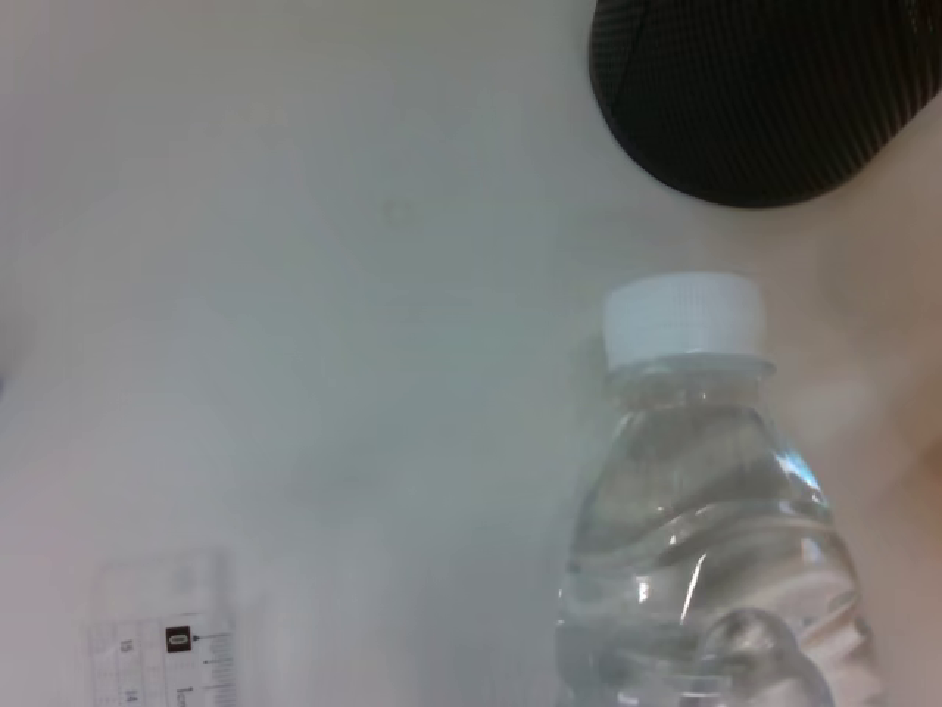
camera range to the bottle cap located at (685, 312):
20.1 centimeters
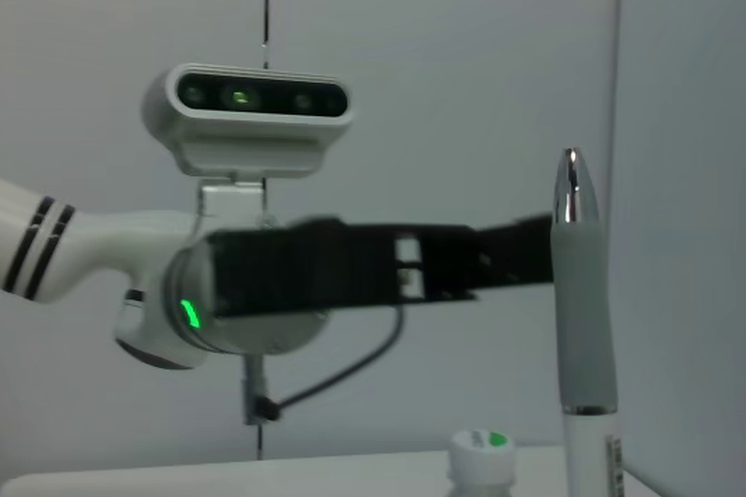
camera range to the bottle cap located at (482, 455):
39.9 centimeters
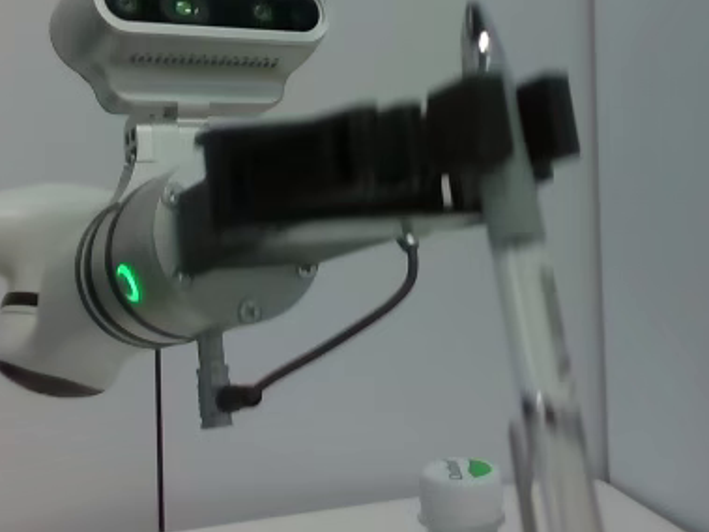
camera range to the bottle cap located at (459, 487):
42.5 centimeters
